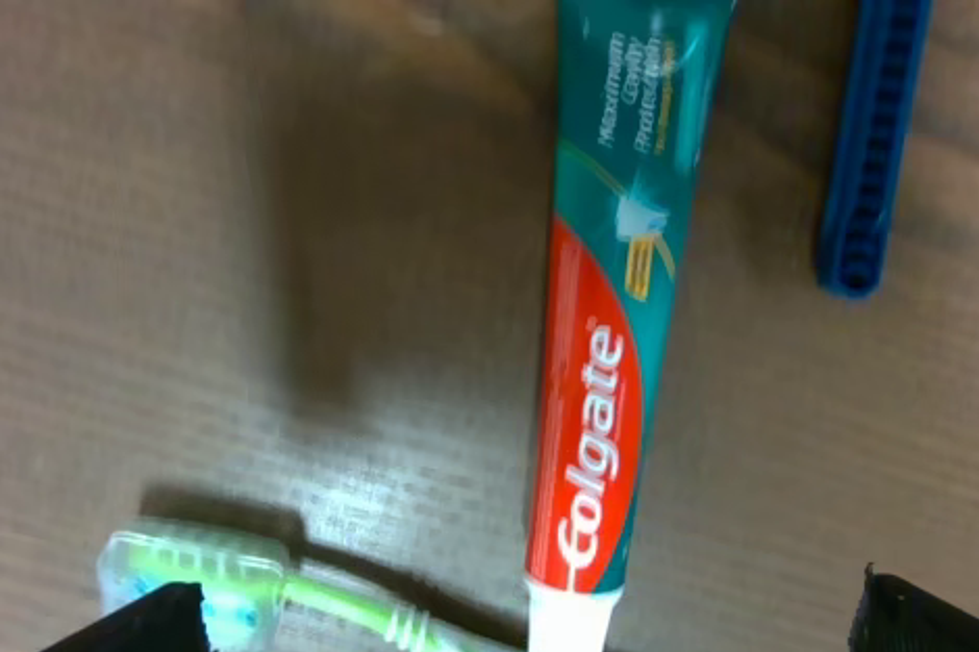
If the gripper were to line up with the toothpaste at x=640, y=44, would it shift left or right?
right
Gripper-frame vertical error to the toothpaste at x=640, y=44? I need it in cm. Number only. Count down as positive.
-7.2
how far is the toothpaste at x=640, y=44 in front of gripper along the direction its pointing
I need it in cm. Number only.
6.6
